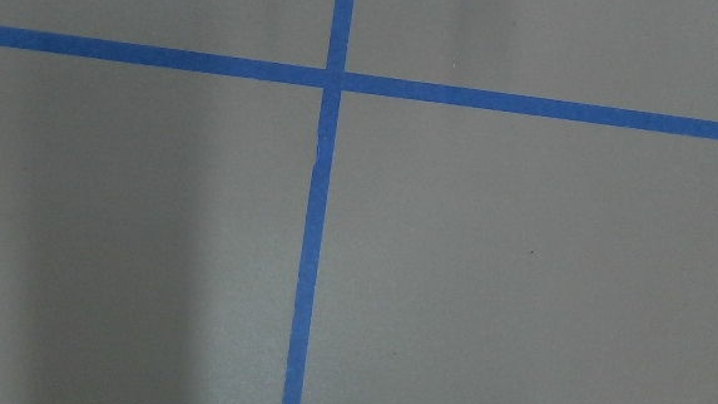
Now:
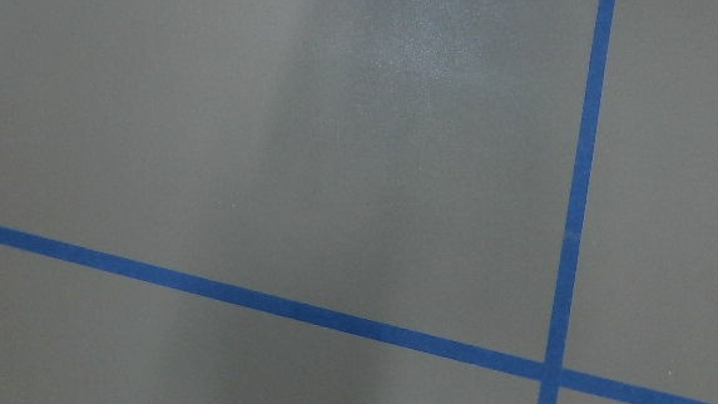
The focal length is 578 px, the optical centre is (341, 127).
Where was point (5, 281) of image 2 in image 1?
out of view
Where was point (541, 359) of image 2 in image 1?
[323, 65]
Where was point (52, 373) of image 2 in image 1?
out of view
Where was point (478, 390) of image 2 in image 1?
[258, 103]
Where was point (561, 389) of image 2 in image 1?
[344, 93]
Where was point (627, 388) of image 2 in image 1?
[410, 84]
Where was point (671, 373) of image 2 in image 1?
[454, 66]
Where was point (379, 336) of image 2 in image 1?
[146, 59]
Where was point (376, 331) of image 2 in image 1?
[142, 54]
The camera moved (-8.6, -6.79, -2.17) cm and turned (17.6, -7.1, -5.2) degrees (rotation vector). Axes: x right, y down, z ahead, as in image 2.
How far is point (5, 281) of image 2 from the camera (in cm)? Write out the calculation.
Same point in image 1: out of view, so can't triangulate
Depth by eye ≈ 34.1 cm
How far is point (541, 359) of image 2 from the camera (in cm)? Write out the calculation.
Same point in image 1: (323, 65)
Lens distortion: small
With the camera's turn undone = (323, 65) rotated by (-17.6, 7.1, 5.2) degrees = (393, 246)
Disparity in x = 393 - 541 = -148 px
Pixels from centre = 393 - 341 = 52 px
Depth = (focal length * move right - pixels from centre * move ahead) / disparity = (578 * (-8.6) - 52 * (-2.17)) / (-148) = (-4970.8 - (-112.84)) / (-148) = -4857.96 / (-148) = 32.8 cm
